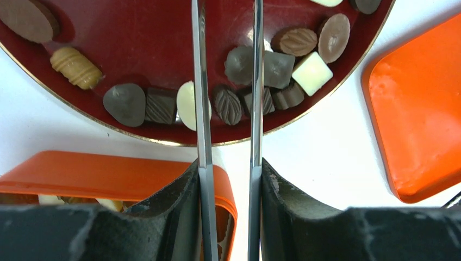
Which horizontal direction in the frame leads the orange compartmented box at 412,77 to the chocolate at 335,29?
Left.
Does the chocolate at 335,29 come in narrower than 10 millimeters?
No.
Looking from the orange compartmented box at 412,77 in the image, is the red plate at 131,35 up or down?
Up.
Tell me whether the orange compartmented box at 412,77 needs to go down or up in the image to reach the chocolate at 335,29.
Up.
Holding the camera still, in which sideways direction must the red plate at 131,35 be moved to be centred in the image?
Right.
